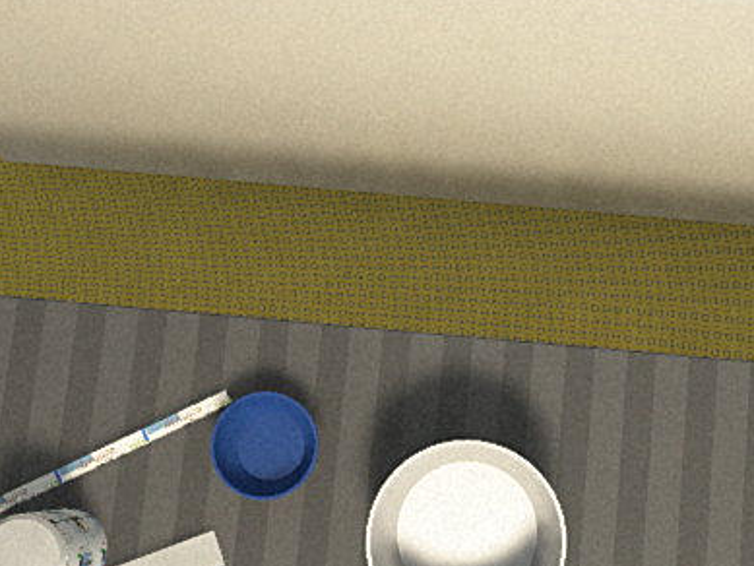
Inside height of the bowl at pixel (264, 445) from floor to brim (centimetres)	3.2
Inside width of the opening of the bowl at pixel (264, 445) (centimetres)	9.0
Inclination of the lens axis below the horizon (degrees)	80
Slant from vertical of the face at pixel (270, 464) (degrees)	90
